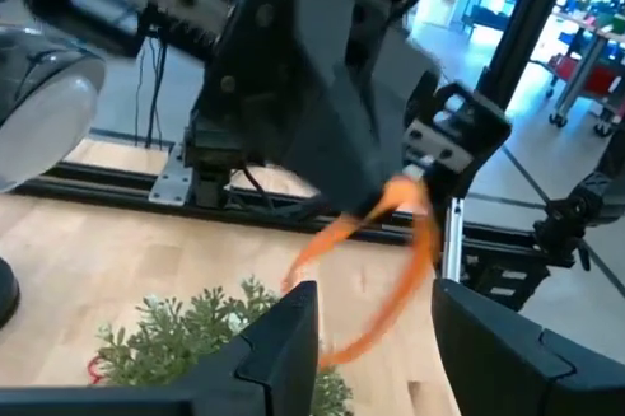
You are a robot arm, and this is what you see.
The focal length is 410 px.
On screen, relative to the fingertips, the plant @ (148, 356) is lower.
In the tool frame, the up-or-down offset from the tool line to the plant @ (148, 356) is 90 millimeters down.
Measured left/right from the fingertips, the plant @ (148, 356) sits 112 millimeters to the left.
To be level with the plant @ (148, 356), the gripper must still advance 88 millimeters.
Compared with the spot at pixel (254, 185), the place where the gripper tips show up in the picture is lower.
